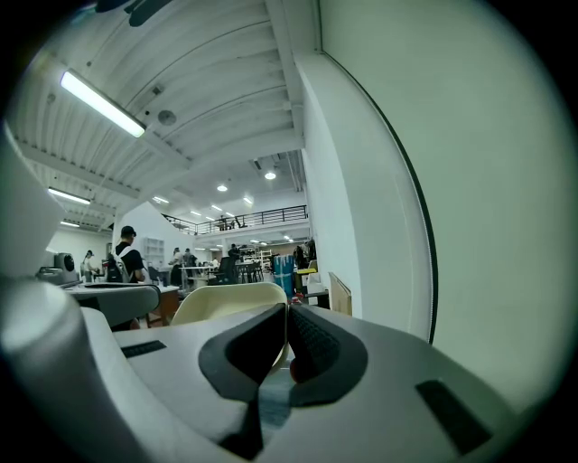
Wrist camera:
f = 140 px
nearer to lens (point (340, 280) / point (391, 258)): point (391, 258)
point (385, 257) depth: 317 mm
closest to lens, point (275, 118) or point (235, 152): point (275, 118)
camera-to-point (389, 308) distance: 297 mm
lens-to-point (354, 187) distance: 357 mm
